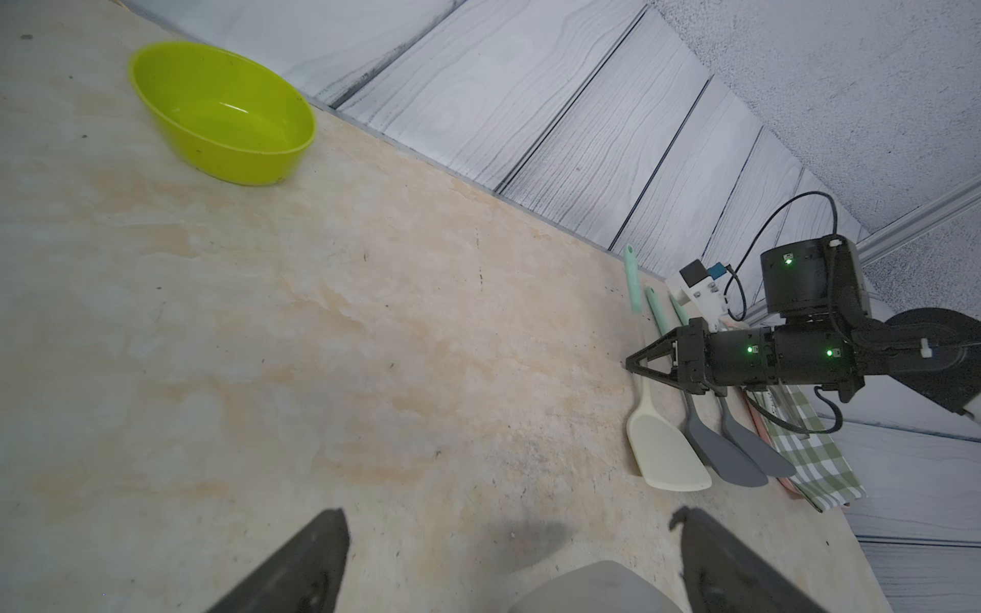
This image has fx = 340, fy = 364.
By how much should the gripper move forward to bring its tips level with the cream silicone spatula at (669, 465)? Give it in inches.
8 inches

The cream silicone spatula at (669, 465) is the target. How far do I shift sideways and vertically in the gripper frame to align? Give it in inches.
right: 7 inches / down: 8 inches

